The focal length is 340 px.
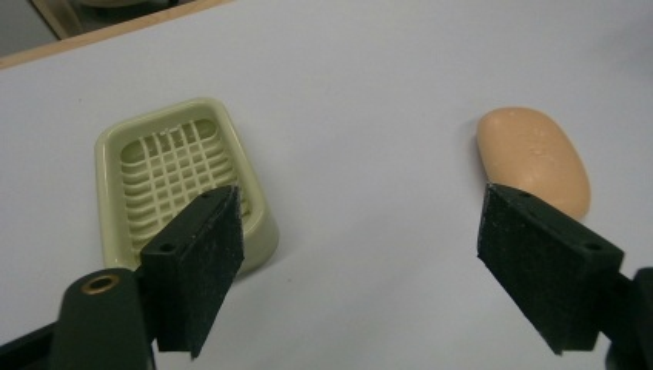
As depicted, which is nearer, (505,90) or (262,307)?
(262,307)

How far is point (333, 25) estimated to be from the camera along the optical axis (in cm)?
33.9

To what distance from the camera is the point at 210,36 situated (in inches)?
13.21

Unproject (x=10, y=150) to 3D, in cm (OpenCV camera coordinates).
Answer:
(-24.2, -2.7, 25.3)

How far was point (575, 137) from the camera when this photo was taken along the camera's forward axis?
0.240 m

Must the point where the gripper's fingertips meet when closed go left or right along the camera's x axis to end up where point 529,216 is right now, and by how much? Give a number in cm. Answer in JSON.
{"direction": "right", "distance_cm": 3.8}

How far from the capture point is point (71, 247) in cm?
20.3

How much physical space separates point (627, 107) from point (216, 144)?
12.30 inches

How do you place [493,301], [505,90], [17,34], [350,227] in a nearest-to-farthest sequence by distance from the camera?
[493,301] < [350,227] < [505,90] < [17,34]

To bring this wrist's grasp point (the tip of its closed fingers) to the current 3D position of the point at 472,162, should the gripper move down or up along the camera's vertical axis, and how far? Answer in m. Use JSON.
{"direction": "up", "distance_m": 0.023}

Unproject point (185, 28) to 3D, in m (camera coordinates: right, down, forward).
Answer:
(-0.147, -0.163, 0.346)

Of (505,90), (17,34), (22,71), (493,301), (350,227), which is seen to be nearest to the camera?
(493,301)

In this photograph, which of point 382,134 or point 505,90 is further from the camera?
point 505,90

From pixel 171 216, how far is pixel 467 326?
0.173 metres

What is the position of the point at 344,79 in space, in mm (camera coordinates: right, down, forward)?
(15, -91, 288)

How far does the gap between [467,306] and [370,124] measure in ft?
0.467

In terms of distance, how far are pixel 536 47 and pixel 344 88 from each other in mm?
188

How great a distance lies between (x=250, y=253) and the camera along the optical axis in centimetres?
18.0

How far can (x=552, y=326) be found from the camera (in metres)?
0.072

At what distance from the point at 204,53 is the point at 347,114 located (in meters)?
0.162

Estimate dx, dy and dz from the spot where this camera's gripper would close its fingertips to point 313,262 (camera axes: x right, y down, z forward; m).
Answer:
(-0.017, 0.037, 0.078)

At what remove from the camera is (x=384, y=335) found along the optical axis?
0.168 meters

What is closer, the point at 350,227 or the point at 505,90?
the point at 350,227

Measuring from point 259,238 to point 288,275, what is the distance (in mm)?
29

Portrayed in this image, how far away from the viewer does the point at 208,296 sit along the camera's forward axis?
76mm

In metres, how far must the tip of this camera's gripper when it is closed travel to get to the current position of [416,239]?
0.098

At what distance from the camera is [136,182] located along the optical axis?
214mm
